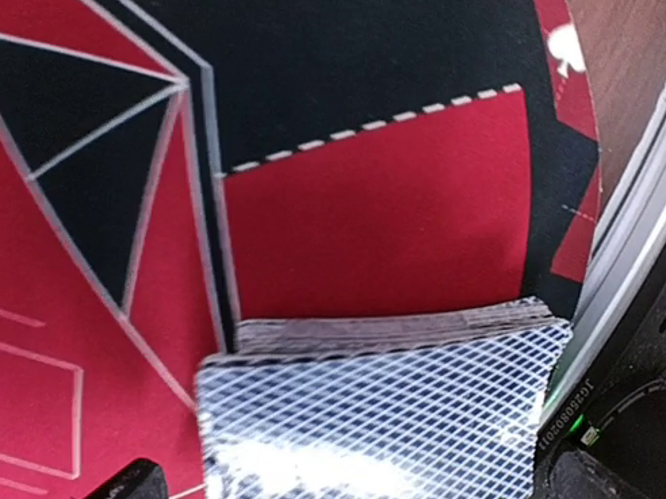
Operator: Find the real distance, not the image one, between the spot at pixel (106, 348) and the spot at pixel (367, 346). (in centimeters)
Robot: roughly 6.6 centimeters
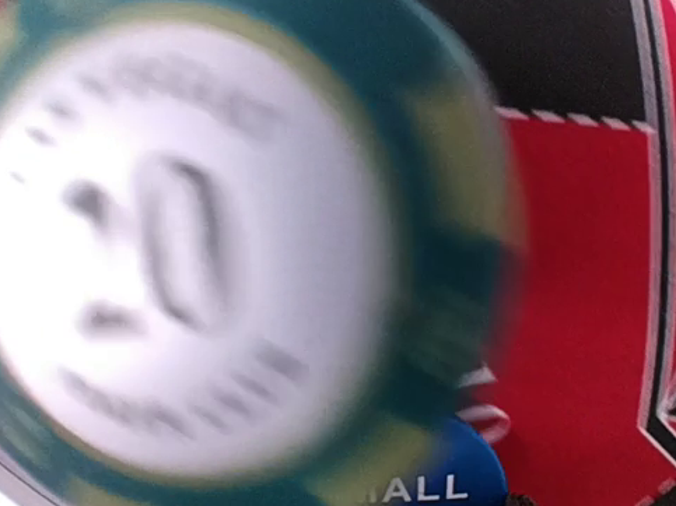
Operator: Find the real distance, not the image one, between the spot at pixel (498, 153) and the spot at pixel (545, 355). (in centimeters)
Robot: roughly 4.2 centimeters
